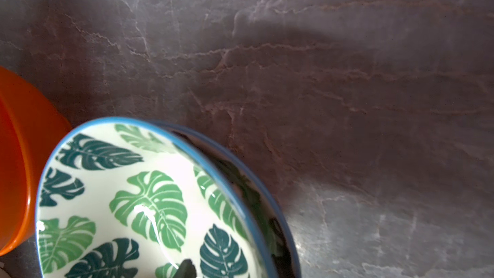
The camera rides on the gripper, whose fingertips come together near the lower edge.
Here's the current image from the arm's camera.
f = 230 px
forward TCP travel left to the leaf-patterned bowl at x=139, y=204 (mm)	44
the leaf-patterned bowl at x=139, y=204 left or right of hand	left
